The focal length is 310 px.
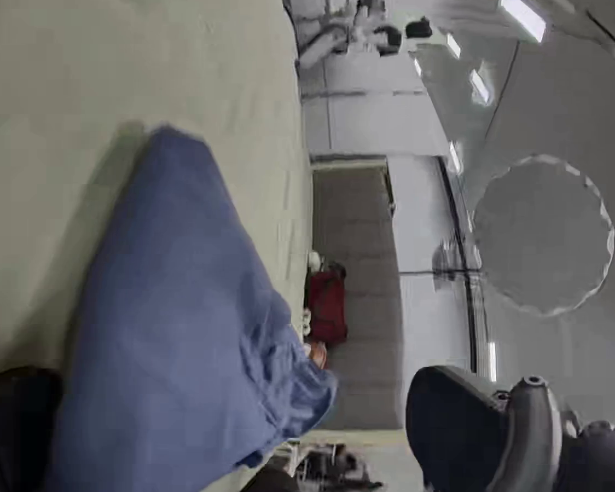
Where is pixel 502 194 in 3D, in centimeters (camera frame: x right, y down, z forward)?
(108.8, -25.1, 151.4)

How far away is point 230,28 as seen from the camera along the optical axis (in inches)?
11.28

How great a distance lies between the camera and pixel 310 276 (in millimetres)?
1033

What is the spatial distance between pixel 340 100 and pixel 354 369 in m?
3.031

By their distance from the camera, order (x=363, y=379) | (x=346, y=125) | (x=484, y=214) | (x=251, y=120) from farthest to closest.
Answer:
(x=346, y=125)
(x=484, y=214)
(x=363, y=379)
(x=251, y=120)

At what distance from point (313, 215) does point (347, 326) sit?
1.600 feet

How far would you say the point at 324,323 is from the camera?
100.5 cm

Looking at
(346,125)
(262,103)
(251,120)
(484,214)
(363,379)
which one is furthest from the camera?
(346,125)

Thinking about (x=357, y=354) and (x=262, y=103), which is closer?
(x=262, y=103)

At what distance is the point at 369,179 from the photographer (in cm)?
141.4

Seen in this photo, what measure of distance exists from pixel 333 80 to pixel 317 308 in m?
3.296

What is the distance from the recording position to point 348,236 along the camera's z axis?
127.0cm

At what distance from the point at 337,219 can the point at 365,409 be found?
746 millimetres

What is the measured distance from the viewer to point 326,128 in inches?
121.04

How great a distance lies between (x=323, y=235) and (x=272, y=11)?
2.794 ft

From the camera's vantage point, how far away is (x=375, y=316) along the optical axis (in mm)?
1118

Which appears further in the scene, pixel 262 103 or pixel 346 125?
pixel 346 125

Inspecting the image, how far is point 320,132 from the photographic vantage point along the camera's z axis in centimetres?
305.0

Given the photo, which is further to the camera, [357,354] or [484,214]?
[484,214]

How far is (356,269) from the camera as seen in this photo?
3.941ft

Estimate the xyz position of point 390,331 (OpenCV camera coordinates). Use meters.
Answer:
(0.310, 0.310, 1.098)

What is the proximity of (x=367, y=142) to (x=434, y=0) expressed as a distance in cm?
415.8

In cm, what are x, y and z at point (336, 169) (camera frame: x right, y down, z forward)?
(14.2, -35.5, 144.5)
